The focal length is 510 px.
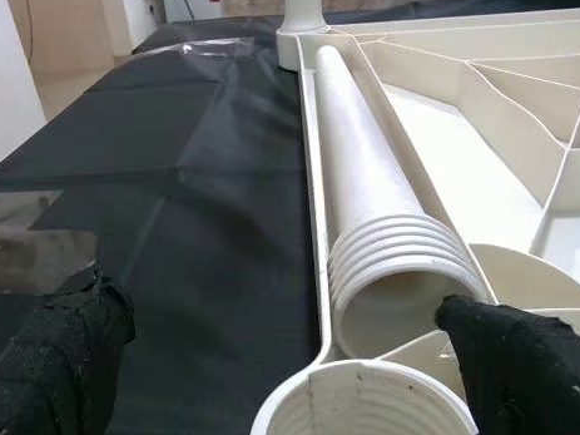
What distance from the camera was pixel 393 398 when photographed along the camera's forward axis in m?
0.14

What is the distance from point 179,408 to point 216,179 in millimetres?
186

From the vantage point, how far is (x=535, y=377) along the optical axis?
75mm

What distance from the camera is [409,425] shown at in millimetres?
140

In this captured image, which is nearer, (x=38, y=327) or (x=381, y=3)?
(x=38, y=327)

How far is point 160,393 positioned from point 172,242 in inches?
4.18

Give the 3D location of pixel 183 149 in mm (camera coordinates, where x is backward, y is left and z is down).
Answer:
(-390, 81, -51)

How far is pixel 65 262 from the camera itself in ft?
0.87

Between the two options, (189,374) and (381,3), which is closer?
(189,374)

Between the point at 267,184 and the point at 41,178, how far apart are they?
6.61 inches

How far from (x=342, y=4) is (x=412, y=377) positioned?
1.19 meters

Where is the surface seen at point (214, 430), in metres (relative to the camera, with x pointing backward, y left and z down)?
(-0.169, 0.025, 0.072)

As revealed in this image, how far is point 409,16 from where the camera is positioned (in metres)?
0.74

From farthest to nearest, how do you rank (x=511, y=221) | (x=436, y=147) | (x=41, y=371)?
(x=436, y=147) → (x=511, y=221) → (x=41, y=371)

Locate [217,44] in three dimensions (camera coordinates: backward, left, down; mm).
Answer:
(-689, 96, -227)

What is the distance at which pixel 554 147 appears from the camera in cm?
27.9

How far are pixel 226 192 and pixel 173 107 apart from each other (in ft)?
0.62

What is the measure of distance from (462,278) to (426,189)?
90 millimetres

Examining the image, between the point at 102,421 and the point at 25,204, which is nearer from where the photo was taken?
the point at 102,421

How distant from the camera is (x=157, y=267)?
0.26 m

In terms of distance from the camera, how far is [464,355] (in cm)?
9.8

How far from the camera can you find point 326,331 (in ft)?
0.53

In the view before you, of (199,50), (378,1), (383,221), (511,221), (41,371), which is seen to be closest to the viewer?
(41,371)
